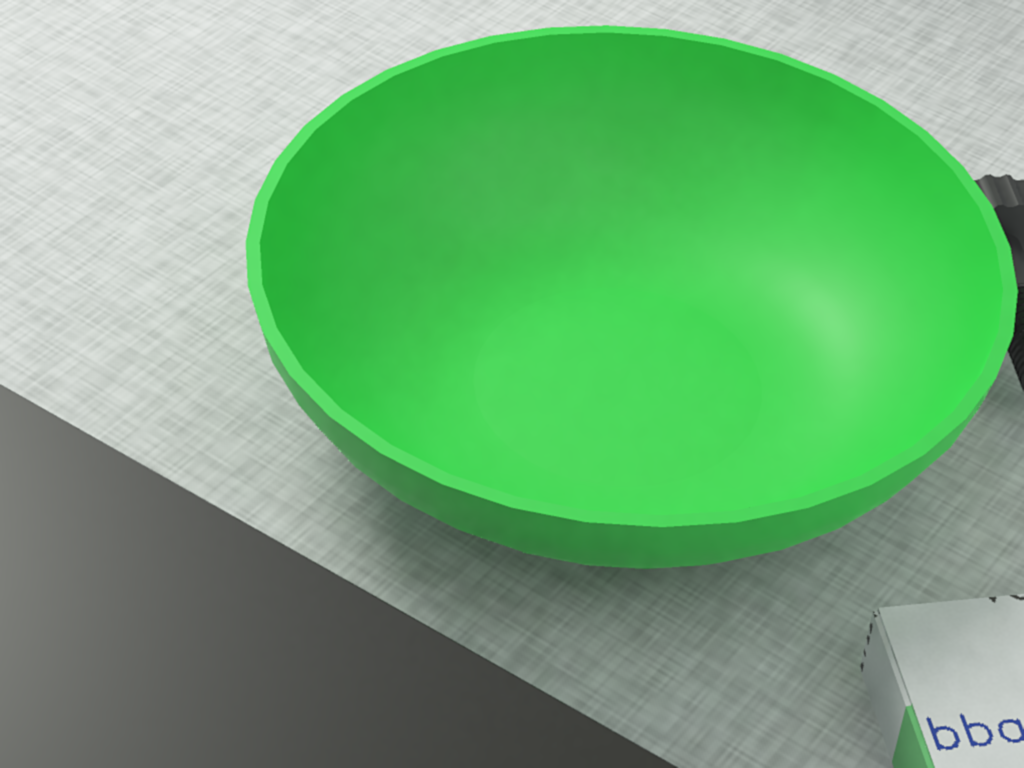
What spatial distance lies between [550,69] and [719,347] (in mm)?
80

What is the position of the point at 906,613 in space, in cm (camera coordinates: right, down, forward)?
(7.7, 4.5, 43.6)

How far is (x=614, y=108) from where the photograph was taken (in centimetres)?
53.9

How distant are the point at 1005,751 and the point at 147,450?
7.62 inches

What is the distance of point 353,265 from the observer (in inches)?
19.97

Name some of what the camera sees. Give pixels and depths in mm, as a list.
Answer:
- bowl [629, 292]: 524 mm

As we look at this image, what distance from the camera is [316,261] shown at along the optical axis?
0.498 m

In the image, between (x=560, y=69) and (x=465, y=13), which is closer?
(x=560, y=69)

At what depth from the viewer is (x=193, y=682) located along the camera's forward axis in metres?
0.388

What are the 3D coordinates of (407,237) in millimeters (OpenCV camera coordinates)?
(-24, -34, 520)

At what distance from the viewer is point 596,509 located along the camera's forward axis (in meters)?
0.472

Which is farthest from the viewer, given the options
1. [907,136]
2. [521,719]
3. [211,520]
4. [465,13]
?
[465,13]

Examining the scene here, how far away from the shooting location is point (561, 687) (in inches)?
17.44

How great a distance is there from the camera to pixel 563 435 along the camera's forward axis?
489 millimetres

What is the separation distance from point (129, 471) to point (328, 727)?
0.073 meters

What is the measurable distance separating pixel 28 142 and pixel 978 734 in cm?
28.6

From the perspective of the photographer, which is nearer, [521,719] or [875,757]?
[521,719]

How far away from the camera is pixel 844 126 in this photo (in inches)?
20.53
